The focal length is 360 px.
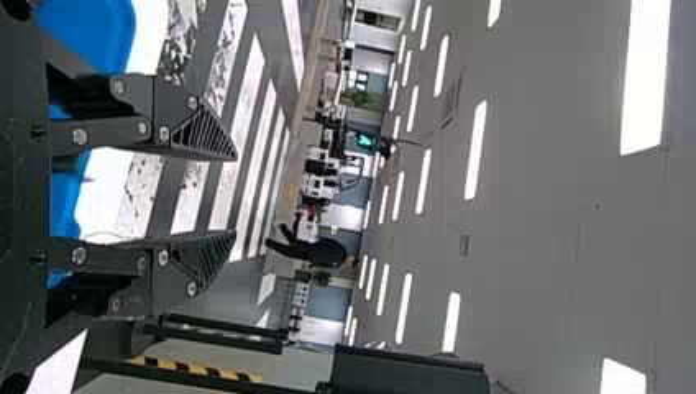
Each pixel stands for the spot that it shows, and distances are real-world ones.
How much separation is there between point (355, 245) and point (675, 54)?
10.225m

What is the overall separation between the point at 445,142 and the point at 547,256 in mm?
3556

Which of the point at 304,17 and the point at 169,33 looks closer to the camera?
the point at 169,33

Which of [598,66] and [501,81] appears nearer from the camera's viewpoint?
[598,66]

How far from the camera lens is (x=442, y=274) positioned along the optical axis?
485.2 cm

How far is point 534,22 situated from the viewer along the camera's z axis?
12.021ft

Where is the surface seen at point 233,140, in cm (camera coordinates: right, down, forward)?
(-106.5, -51.4, 329.6)

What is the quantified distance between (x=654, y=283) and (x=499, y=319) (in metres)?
1.579

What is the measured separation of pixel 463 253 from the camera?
4289mm

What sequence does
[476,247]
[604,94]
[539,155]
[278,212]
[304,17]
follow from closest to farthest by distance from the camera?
[604,94]
[539,155]
[476,247]
[304,17]
[278,212]

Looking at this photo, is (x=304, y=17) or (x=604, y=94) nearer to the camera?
(x=604, y=94)

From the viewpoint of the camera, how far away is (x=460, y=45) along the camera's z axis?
6191mm

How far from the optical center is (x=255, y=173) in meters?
4.423

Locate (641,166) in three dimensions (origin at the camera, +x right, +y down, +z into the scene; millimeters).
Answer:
(1640, -163, 1973)

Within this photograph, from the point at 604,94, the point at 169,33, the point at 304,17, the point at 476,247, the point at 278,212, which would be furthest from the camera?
the point at 278,212

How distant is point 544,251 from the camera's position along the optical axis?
2.727 metres

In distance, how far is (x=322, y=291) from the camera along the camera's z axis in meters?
11.573

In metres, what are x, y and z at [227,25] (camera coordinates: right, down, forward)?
(-0.878, -1.236, 2.559)

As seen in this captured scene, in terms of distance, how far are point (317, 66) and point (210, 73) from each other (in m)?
5.284

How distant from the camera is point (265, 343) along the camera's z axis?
220.5cm

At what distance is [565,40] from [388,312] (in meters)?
5.864

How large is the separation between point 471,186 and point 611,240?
7.805 ft

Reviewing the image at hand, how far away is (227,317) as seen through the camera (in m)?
4.301
